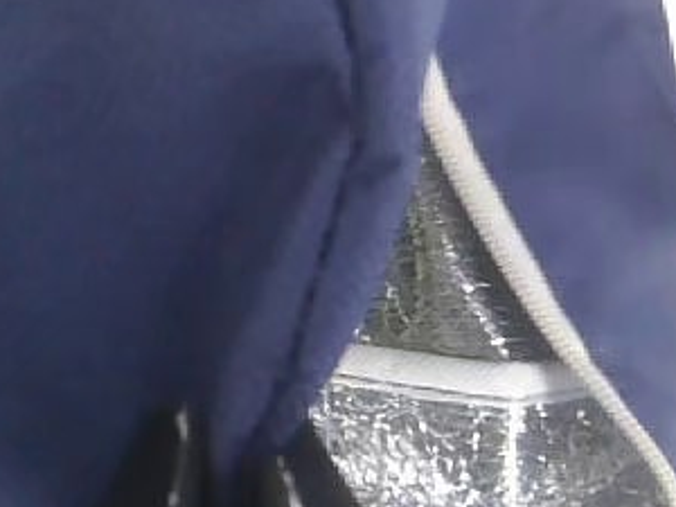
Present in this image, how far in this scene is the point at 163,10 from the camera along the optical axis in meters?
0.115

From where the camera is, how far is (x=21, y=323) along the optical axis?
0.408 feet

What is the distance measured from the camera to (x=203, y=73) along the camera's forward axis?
0.386 feet

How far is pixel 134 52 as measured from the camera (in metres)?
0.117

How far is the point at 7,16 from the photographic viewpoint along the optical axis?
0.114 m

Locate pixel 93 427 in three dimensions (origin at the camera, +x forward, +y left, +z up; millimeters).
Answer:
(128, 28, -20)

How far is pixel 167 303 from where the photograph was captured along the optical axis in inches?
4.87

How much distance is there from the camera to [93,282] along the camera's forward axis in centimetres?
12.4

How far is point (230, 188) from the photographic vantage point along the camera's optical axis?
0.395ft

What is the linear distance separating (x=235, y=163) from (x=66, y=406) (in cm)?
3.5

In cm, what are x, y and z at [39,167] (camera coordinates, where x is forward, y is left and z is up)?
(12.0, 3.3, 0.9)

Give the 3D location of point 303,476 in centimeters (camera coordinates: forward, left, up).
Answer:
(10.2, 0.3, -2.0)

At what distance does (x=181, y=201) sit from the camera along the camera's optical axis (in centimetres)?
12.2

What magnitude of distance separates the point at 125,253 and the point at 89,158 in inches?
0.45
